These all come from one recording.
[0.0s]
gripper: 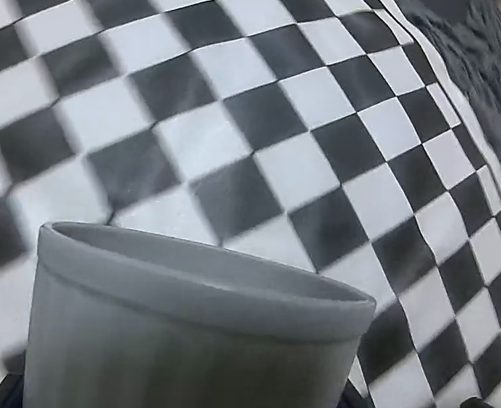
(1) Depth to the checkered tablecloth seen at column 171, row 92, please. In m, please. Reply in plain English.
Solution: The estimated depth of the checkered tablecloth seen at column 171, row 92 from the camera is 0.241 m.
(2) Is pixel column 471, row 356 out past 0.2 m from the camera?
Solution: yep
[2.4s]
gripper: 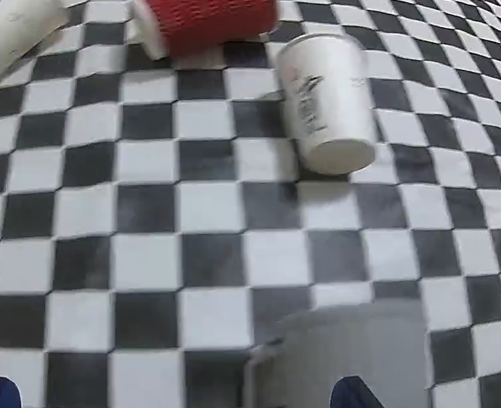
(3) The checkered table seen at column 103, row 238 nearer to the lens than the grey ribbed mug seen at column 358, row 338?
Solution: nope
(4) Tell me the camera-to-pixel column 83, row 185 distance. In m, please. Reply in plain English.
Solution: Pixel column 83, row 185 is at a depth of 0.277 m.
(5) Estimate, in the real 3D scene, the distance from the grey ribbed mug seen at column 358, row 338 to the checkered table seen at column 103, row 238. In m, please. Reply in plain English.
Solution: The direct distance between the grey ribbed mug seen at column 358, row 338 and the checkered table seen at column 103, row 238 works out to 0.176 m.
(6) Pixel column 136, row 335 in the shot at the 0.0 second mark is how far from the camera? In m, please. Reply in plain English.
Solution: Looking through the camera, pixel column 136, row 335 in the shot at the 0.0 second mark is about 0.056 m away.
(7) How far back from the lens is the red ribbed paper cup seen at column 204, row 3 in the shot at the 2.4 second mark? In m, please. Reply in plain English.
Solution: The red ribbed paper cup seen at column 204, row 3 in the shot at the 2.4 second mark has a depth from the camera of 0.302 m.
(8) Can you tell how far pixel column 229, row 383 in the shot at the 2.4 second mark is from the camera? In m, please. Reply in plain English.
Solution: From the lens, pixel column 229, row 383 in the shot at the 2.4 second mark is about 0.230 m away.
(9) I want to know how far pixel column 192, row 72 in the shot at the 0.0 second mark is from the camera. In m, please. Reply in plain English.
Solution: Pixel column 192, row 72 in the shot at the 0.0 second mark has a depth from the camera of 0.250 m.
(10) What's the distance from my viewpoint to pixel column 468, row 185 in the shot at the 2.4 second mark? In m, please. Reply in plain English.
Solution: Relative to the camera, pixel column 468, row 185 in the shot at the 2.4 second mark sits at a depth of 0.331 m.
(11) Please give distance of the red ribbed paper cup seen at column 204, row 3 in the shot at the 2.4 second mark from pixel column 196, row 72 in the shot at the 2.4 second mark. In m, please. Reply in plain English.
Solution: The Euclidean distance from the red ribbed paper cup seen at column 204, row 3 in the shot at the 2.4 second mark to pixel column 196, row 72 in the shot at the 2.4 second mark measures 0.064 m.
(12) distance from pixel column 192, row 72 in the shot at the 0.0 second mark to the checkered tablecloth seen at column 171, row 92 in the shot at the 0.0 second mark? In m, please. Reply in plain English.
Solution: Measured point to point, pixel column 192, row 72 in the shot at the 0.0 second mark and the checkered tablecloth seen at column 171, row 92 in the shot at the 0.0 second mark are 0.022 m apart.
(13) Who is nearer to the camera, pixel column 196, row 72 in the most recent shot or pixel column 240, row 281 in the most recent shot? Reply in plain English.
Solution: The nearer to the camera, of pixel column 196, row 72 in the most recent shot and pixel column 240, row 281 in the most recent shot, is pixel column 240, row 281 in the most recent shot.
